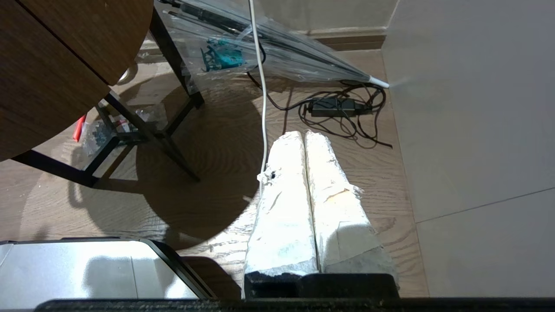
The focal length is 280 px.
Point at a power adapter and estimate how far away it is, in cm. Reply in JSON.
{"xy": [326, 106], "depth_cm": 77.6}
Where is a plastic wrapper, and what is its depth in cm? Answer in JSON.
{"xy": [210, 29], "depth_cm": 65.2}
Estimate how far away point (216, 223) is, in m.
0.73
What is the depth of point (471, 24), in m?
0.42
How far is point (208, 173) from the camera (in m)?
0.78
